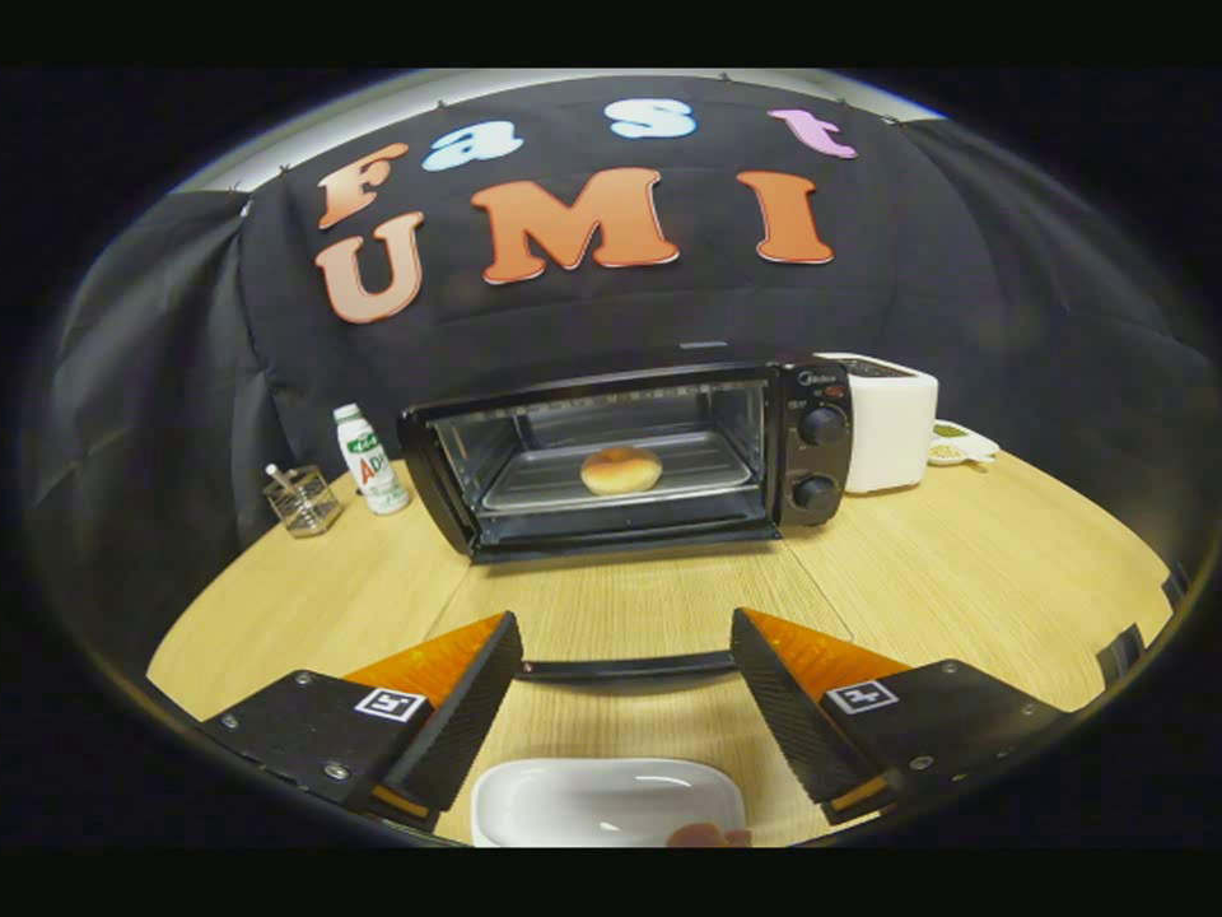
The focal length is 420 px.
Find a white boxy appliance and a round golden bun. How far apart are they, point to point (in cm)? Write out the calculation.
White boxy appliance: pixel (889, 420), depth ≈ 35.8 cm
Round golden bun: pixel (621, 470), depth ≈ 36.8 cm
Difference in the image plane ≈ 28.0 cm
Depth difference = 36.8 - 35.8 = 1.0 cm
Straight-line distance = √(difference in the image plane² + depth difference²) = √(28.0² + 1.0²) = 28.0 cm
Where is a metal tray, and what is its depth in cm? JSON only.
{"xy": [549, 483], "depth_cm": 40.4}
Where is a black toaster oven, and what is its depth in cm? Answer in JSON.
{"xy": [802, 447], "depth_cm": 30.6}
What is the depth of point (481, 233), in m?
0.63
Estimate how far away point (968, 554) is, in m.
0.28
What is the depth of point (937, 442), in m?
0.48
